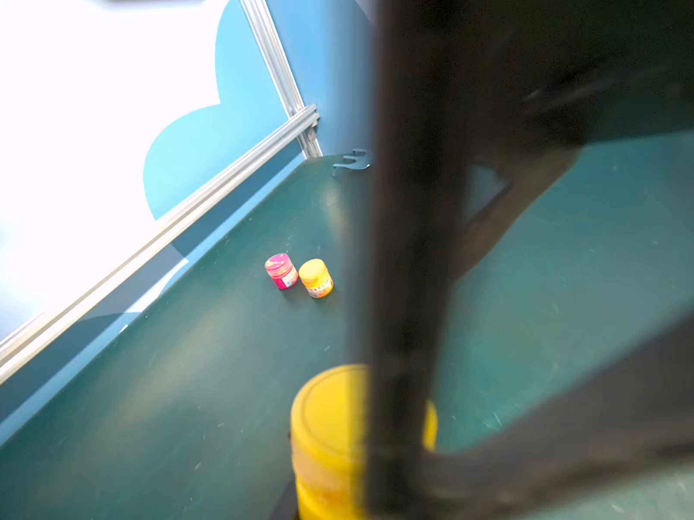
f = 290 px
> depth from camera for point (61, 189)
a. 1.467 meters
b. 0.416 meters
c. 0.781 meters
b. 0.416 meters
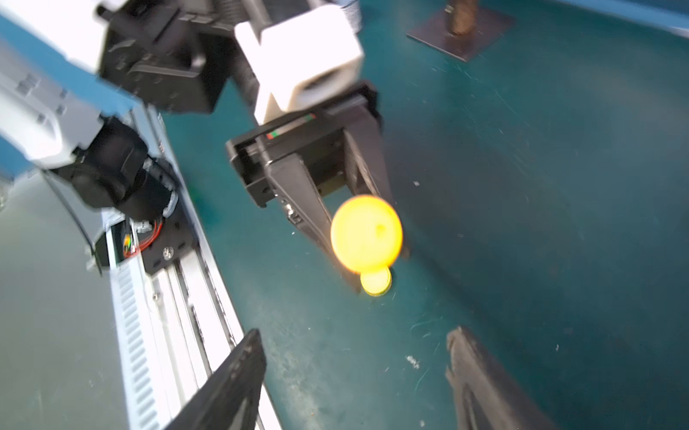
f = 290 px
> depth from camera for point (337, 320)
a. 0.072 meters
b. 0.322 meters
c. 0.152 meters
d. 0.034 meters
b. 0.322 meters
